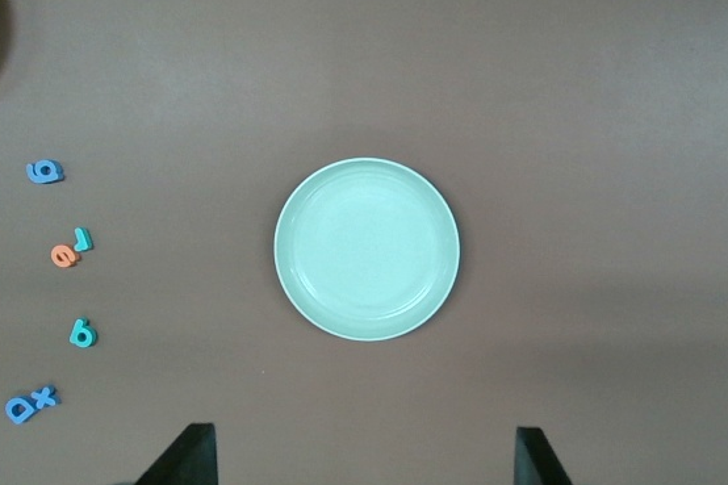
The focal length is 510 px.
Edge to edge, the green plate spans 198 millimeters.
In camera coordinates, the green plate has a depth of 562 millimeters.
